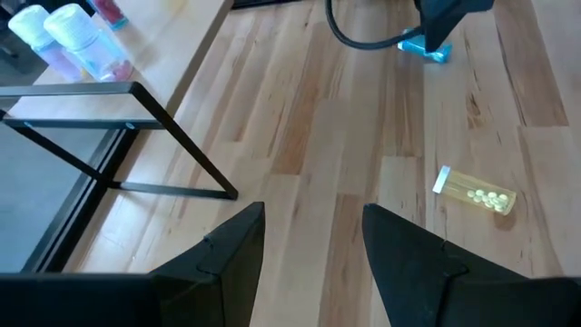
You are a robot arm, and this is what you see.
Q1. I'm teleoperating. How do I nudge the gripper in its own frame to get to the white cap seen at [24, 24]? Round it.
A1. left by 24 cm; up by 8 cm; forward by 18 cm

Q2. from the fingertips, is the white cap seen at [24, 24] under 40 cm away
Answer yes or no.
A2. yes

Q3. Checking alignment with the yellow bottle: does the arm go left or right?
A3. right

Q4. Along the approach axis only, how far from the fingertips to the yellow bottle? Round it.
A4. 16 cm

